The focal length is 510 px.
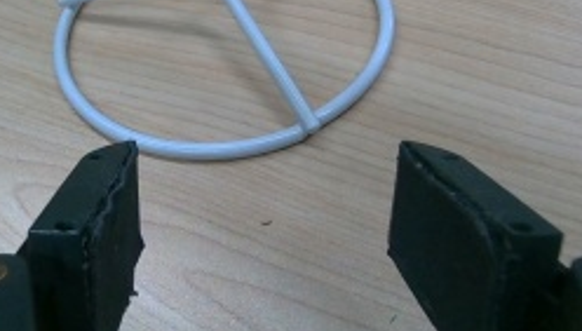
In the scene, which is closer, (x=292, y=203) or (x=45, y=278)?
(x=45, y=278)

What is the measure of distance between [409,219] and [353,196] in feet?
0.202

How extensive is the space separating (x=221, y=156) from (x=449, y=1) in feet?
0.378

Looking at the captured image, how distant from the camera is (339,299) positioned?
0.144 m

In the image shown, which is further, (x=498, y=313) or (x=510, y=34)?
(x=510, y=34)

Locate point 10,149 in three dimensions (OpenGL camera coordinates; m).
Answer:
(-0.100, 0.006, -0.170)

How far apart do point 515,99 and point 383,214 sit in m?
0.066

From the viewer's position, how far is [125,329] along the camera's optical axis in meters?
0.138

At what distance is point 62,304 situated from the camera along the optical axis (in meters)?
0.067

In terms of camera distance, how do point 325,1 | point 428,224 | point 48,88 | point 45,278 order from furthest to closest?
point 325,1, point 48,88, point 428,224, point 45,278

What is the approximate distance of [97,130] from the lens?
17.3 cm

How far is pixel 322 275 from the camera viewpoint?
0.485ft

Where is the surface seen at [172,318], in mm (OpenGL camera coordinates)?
(-33, -42, -140)

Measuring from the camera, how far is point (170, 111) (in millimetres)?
180

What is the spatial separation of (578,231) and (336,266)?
6.9cm

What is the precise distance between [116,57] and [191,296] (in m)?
0.104

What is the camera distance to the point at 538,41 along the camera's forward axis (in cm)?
19.9

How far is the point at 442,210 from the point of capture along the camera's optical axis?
0.089m

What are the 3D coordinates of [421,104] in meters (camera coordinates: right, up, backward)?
(0.044, 0.021, -0.182)

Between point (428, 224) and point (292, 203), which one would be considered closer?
point (428, 224)

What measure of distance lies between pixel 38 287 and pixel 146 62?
0.141 metres

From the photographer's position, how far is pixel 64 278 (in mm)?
66

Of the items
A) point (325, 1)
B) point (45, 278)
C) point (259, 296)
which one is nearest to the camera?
point (45, 278)
